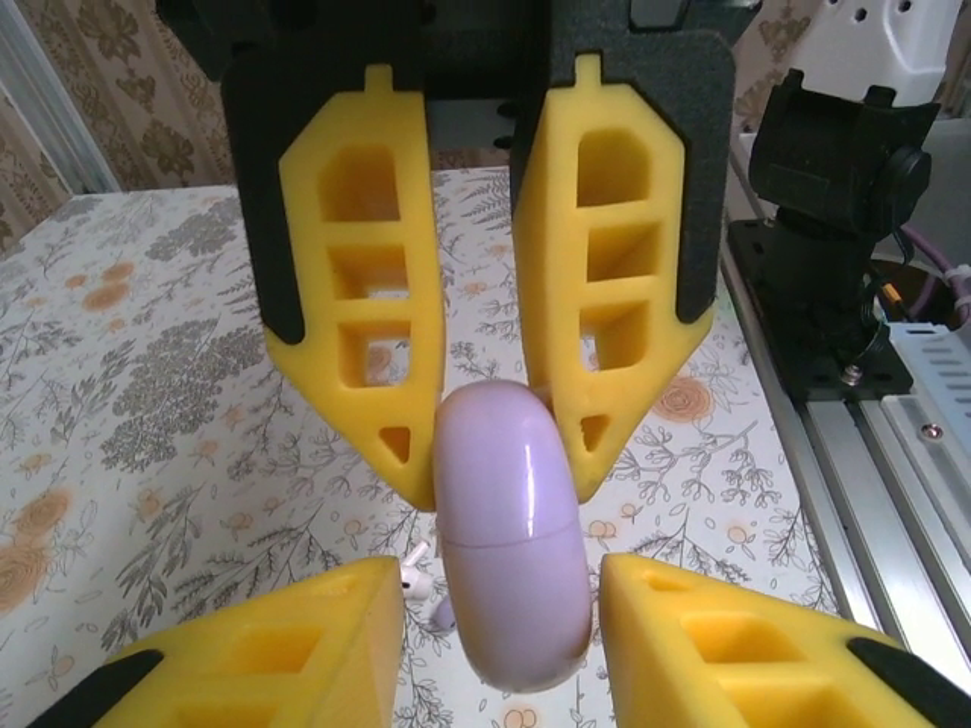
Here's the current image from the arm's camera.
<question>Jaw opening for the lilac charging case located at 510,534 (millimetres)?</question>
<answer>Looks like 19 mm.</answer>
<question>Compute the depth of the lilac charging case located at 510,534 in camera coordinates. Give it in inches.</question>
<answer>3.0 in or so.</answer>
